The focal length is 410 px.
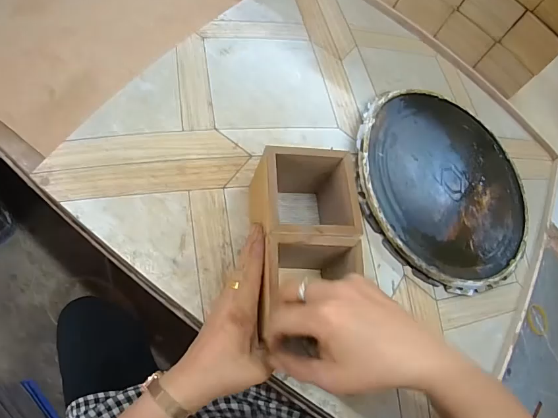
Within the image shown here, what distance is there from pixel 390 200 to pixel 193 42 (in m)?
0.34

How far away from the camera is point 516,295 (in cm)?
50.5

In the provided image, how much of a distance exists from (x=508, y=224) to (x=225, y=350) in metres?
0.45

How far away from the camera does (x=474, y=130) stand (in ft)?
1.91

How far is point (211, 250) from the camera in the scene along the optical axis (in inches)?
16.53

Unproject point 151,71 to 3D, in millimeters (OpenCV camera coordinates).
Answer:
(-163, -183, 490)

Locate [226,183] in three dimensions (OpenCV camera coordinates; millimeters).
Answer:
(-58, -29, 453)

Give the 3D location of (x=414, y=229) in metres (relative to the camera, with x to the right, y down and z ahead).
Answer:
(0.167, 0.023, 0.480)

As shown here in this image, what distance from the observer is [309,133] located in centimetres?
50.8

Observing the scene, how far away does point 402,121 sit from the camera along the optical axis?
537 millimetres

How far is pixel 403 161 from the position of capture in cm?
51.2

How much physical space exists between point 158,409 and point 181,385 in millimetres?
30

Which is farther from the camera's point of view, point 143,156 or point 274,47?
point 274,47

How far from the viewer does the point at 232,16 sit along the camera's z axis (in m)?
0.56

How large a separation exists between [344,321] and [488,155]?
0.47 meters

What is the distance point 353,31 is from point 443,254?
37.8 centimetres

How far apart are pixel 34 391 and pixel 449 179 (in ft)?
3.50

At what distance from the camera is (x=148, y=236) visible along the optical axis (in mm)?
408

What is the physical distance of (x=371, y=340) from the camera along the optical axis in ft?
0.77
